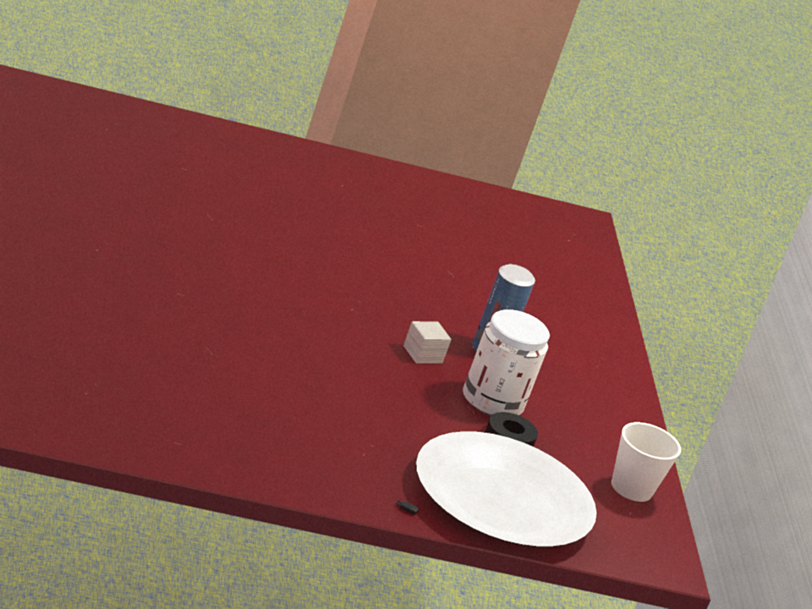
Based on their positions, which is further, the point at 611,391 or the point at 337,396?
the point at 611,391

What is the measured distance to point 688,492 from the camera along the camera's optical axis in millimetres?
4660

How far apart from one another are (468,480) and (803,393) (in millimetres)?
863

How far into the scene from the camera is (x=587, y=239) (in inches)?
168.02

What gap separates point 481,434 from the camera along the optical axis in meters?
3.621

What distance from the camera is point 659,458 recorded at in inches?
141.51

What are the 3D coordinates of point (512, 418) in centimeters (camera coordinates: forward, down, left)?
(369.1, 15.5, -14.5)

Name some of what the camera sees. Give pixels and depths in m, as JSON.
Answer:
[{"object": "jar", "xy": [507, 363], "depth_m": 3.669}]

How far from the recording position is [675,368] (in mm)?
5731

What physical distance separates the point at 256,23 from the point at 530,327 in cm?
303.4

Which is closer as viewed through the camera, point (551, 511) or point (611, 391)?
point (551, 511)

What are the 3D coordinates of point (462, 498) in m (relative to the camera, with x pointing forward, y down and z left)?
(3.509, 0.252, -0.073)

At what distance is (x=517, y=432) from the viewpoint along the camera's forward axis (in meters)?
3.692

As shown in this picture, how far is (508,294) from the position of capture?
12.443ft

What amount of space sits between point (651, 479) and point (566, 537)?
0.198m

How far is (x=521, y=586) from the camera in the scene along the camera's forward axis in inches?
191.27

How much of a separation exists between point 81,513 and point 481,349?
1.197 meters

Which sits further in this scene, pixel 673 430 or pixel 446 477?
pixel 673 430
